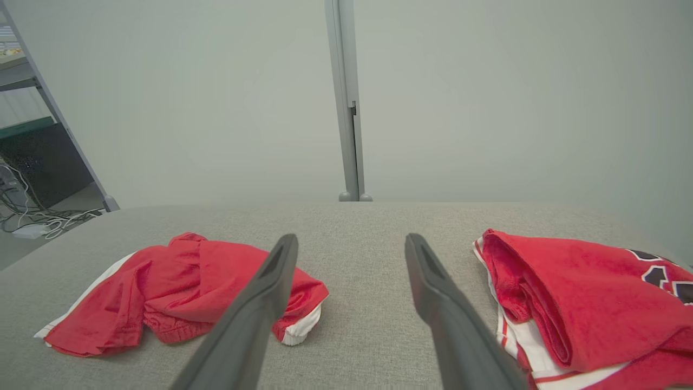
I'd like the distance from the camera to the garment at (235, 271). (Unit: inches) 10.0 inches from the camera.
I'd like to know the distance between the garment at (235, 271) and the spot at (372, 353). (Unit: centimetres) Estimated: 14.8 centimetres.
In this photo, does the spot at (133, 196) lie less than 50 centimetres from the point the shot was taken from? Nope
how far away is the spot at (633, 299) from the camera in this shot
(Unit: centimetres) 22.3 centimetres from the camera.
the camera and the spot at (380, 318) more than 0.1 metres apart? Yep
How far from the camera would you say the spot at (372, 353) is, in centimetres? About 23.5 centimetres.
